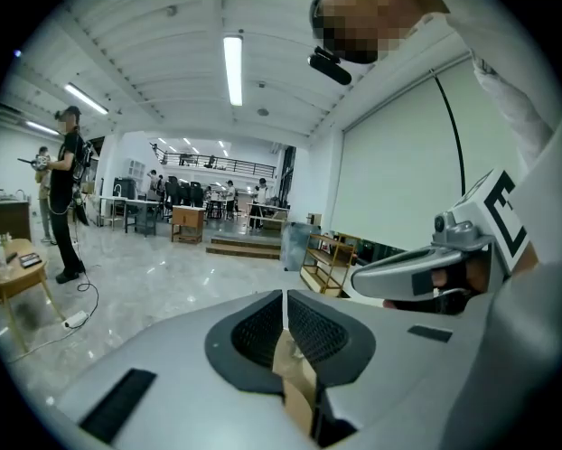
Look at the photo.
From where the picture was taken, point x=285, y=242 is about 2.31 m away.
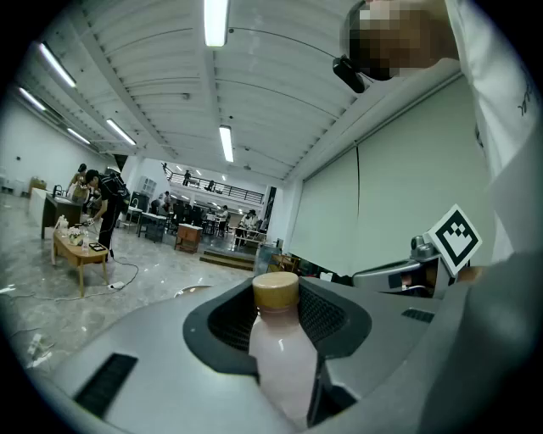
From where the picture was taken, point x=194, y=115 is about 1.79 m away.
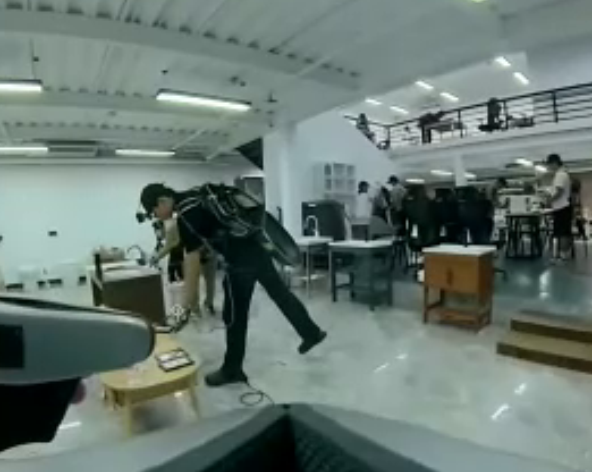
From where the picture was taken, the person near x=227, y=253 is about 2.20 m away.
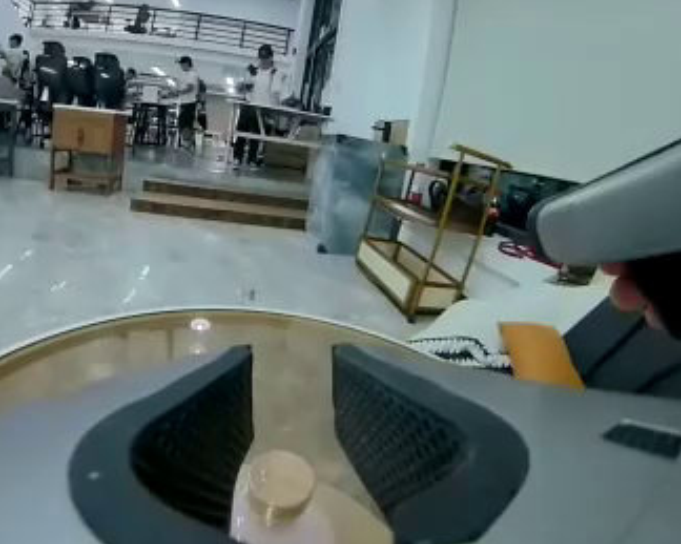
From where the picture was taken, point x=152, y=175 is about 2.45 m away.
